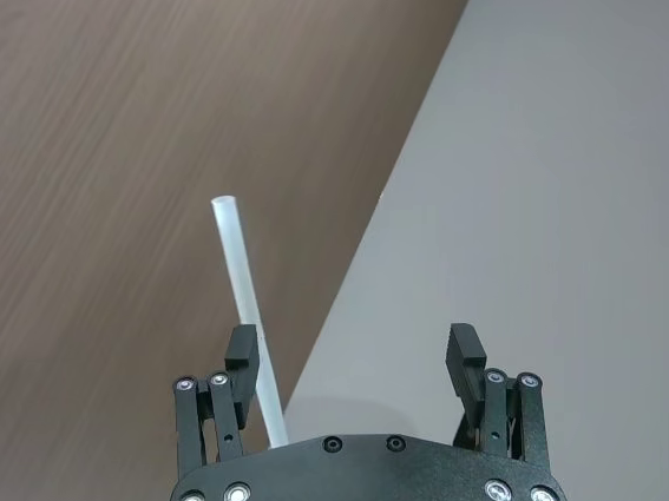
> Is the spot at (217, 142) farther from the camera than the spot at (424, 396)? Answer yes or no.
no
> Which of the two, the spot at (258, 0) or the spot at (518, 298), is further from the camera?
the spot at (518, 298)
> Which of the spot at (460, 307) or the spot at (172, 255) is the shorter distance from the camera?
the spot at (172, 255)
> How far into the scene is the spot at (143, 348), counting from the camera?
19.9 inches
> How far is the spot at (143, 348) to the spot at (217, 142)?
9.4 inches
